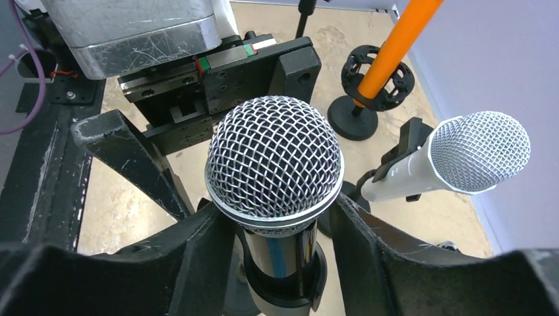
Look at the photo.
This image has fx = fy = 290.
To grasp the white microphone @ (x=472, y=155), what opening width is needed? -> 4 cm
